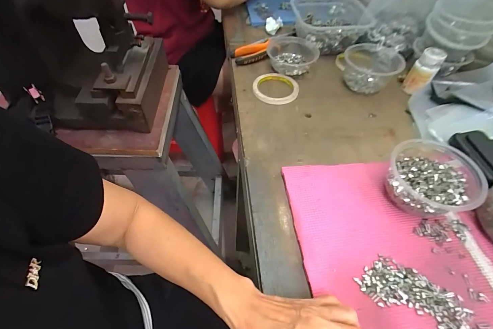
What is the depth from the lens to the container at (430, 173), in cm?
37.6
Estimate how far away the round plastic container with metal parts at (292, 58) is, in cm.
60.1
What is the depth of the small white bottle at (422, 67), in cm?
52.9
